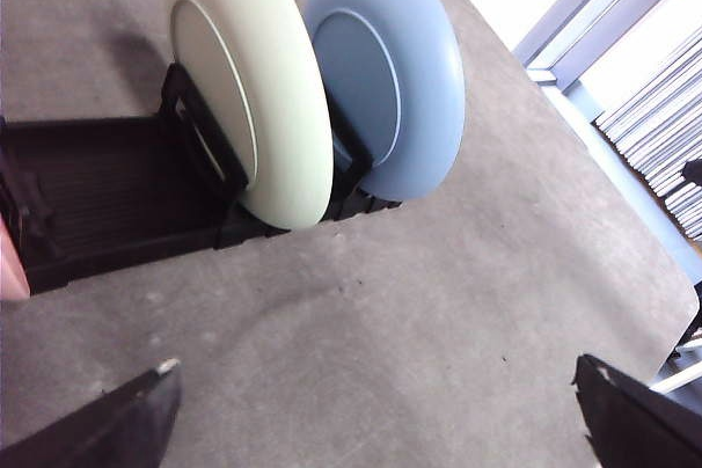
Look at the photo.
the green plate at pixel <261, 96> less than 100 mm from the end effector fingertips Nope
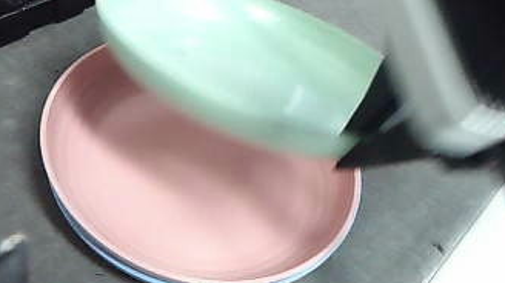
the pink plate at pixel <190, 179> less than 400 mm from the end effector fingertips Yep
